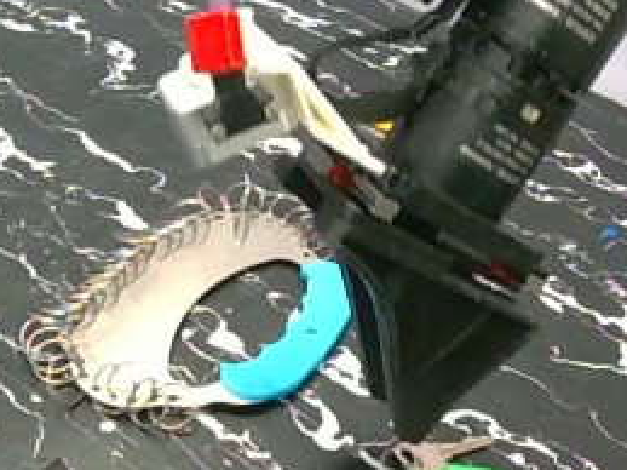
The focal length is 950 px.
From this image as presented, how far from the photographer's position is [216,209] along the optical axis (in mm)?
565

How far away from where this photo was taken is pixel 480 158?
346 millimetres

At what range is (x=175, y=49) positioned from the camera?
71.3cm

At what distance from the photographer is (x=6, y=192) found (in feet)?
1.809

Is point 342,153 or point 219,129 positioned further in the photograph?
point 342,153

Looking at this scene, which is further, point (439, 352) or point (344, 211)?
point (439, 352)

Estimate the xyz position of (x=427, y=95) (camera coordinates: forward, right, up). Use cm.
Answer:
(35.4, 4.2, 5.0)

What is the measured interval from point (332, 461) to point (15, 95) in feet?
1.126

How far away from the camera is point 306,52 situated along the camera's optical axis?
0.743m

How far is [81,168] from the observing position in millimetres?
582

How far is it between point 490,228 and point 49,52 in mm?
431

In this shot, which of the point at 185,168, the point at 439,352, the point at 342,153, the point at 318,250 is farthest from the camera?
the point at 185,168

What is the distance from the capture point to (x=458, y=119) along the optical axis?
0.344 m

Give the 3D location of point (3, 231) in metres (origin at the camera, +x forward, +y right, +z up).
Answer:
(0.525, -0.167, 0.001)

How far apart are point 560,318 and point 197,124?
11.39 inches

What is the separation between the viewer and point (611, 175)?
2.194 feet

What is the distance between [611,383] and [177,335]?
0.231 meters

